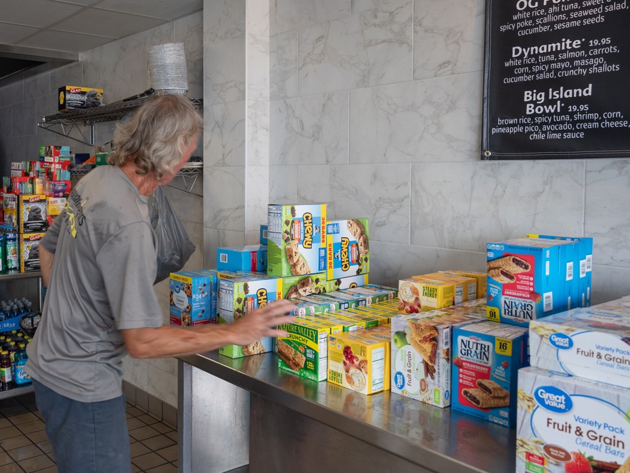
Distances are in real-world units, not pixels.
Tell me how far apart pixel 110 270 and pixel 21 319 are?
284 centimetres

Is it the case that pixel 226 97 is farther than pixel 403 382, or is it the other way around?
pixel 226 97

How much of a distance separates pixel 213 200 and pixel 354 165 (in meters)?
0.90

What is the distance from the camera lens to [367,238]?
7.46ft

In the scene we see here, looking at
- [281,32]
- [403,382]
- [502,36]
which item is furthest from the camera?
[281,32]

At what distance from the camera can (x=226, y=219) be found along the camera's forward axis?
2.97 meters

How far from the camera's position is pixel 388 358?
1.61m

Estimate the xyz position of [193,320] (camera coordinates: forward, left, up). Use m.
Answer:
(2.04, 0.42, -0.29)

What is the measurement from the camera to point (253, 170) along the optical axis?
2.85 meters

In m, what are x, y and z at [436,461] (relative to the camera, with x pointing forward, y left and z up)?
(1.29, -0.26, -0.49)

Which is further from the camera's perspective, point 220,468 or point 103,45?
point 103,45

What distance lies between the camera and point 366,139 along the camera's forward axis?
2.44m

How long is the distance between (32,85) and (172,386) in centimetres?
322

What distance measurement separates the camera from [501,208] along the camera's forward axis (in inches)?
78.8

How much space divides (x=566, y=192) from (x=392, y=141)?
2.36 ft

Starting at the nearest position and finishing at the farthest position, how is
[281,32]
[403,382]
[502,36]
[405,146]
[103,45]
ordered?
[403,382] < [502,36] < [405,146] < [281,32] < [103,45]

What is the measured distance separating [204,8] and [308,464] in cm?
225

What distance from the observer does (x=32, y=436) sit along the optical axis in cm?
344

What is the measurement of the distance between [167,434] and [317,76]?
223cm

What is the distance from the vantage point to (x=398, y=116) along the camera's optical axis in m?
2.30

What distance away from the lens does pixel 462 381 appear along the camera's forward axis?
145cm

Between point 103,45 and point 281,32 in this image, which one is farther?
point 103,45

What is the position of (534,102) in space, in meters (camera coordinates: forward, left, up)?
(1.87, -0.69, 0.42)
